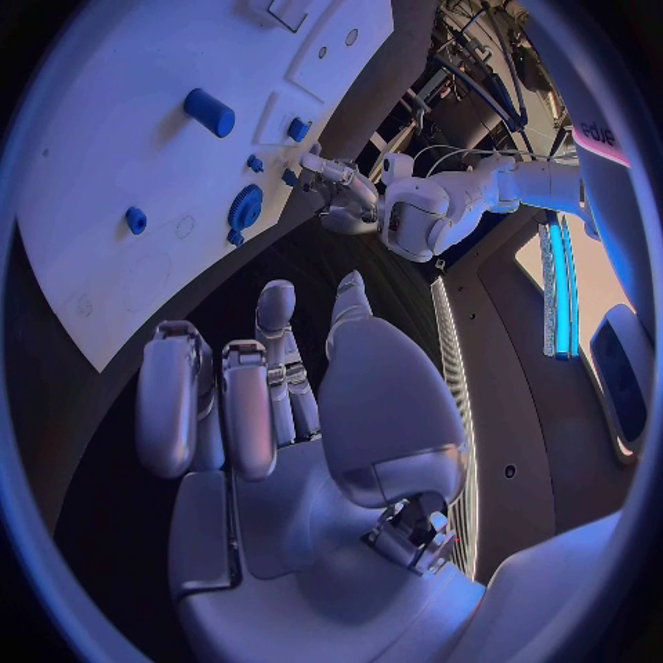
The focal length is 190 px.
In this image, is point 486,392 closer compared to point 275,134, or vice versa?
point 275,134

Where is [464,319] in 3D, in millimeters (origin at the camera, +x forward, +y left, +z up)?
(1847, -1640, 111)

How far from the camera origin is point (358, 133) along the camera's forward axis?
0.409 m

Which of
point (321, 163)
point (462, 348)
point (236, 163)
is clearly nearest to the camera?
point (236, 163)

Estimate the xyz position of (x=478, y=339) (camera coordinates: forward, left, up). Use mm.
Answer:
(1565, -1594, -64)

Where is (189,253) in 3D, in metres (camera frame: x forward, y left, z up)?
(0.190, 0.172, 0.079)

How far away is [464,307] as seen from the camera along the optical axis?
6.307ft

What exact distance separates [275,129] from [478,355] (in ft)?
6.863

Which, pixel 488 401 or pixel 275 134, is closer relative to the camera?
pixel 275 134

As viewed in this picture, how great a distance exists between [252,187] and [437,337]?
7.747 feet

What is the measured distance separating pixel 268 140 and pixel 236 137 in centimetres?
4.7

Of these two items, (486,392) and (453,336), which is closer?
(486,392)

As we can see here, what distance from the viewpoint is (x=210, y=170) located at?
136 mm

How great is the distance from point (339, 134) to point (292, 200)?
0.170 m

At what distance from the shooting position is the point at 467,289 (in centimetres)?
200.2

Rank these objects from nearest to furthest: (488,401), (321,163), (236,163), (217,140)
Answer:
(217,140)
(236,163)
(321,163)
(488,401)

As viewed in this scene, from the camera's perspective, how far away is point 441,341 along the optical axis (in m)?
2.009

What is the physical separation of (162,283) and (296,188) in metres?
0.324

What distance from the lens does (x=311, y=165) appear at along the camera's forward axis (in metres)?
0.234

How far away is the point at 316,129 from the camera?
23.2 centimetres

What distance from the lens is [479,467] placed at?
98.1 cm

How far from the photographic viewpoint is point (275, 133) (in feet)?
0.551

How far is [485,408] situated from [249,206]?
1867 millimetres
